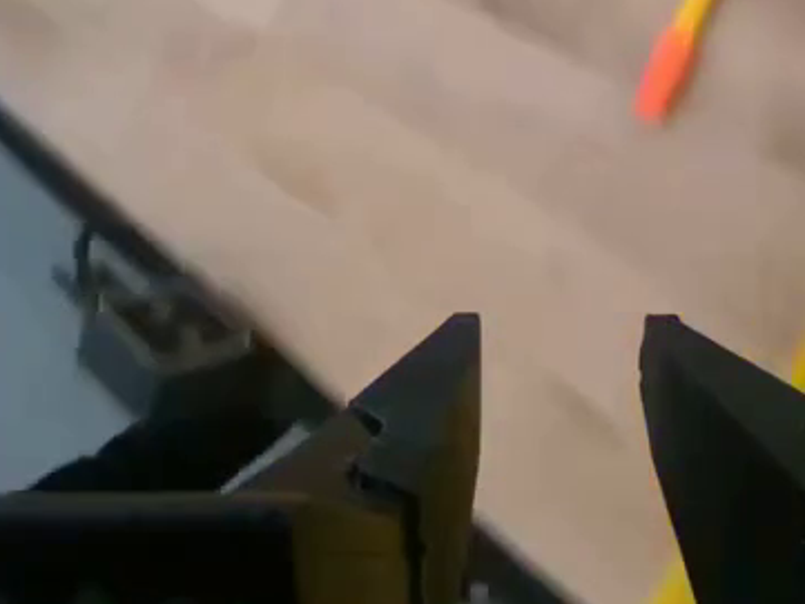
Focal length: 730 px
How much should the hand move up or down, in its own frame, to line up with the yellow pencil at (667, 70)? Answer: Up by 2.3 cm.
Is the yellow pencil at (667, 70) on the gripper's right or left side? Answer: Right.
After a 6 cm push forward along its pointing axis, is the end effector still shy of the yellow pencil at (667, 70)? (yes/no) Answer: Yes.
